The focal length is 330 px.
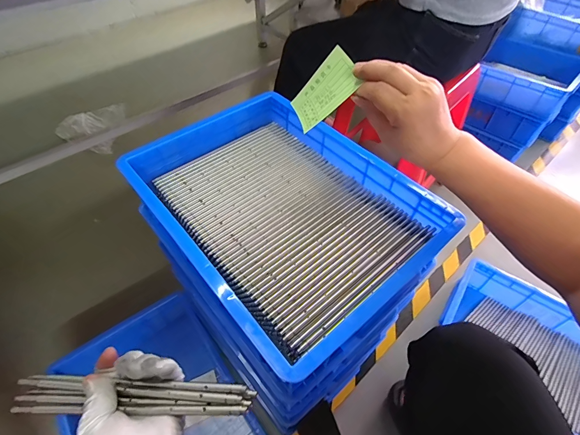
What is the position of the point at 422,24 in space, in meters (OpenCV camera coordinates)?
(0.277, -0.406, 0.683)

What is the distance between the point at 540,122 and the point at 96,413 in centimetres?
136.8

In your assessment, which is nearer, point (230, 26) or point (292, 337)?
point (292, 337)

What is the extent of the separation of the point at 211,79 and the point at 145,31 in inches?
18.32

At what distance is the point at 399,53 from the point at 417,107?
52.1 cm

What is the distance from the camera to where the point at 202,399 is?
28.5 cm

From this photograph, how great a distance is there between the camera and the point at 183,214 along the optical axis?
48.4cm

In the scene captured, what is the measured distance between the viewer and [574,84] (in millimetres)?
1182

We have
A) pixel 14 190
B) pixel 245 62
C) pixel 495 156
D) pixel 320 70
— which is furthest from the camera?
pixel 245 62

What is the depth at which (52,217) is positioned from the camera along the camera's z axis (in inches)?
53.16

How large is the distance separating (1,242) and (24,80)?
3.903ft

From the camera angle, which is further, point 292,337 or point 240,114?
point 240,114

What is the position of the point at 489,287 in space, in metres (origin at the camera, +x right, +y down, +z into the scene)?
(0.533, 0.188, 0.869)

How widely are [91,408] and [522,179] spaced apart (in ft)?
1.55

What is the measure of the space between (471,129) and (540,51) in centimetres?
37.5

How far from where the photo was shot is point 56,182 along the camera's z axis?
1.38 metres

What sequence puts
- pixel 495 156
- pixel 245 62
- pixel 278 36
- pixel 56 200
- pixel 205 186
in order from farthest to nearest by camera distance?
pixel 245 62 → pixel 278 36 → pixel 56 200 → pixel 205 186 → pixel 495 156

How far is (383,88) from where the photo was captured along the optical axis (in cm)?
34.5

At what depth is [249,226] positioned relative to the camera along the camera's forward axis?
1.535ft

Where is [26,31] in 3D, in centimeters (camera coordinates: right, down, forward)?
(-141.1, -99.7, 174.9)

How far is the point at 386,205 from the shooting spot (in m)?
0.49

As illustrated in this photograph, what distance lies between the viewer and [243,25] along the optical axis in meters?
1.99
